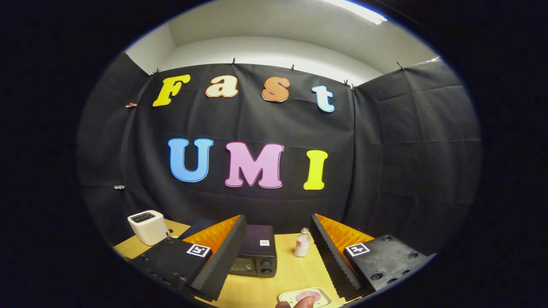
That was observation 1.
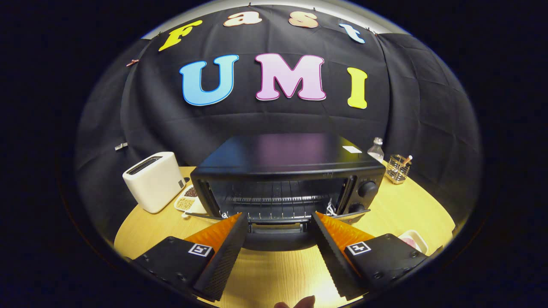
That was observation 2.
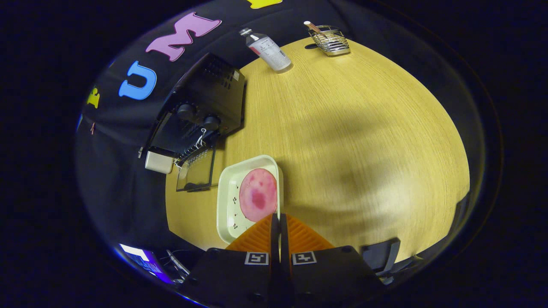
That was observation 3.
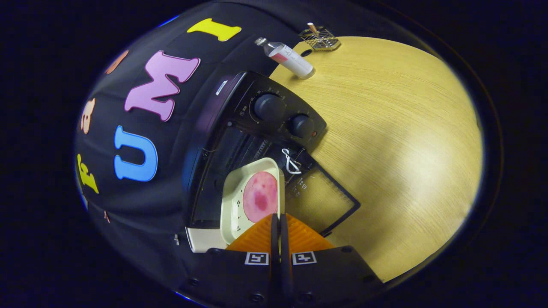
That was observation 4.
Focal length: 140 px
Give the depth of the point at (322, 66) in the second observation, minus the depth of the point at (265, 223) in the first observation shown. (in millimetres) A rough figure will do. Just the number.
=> -277
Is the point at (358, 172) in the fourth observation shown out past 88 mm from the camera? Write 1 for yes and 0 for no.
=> 1
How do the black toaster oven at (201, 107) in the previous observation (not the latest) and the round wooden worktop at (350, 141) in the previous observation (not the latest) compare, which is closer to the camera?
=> round wooden worktop
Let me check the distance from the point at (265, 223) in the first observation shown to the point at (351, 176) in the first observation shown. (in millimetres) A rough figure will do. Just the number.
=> 732
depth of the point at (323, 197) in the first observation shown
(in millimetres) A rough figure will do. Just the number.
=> 895
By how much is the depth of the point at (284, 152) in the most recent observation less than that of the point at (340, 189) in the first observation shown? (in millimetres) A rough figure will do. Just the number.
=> 703
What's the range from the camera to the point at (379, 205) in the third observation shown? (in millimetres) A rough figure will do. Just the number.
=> 140
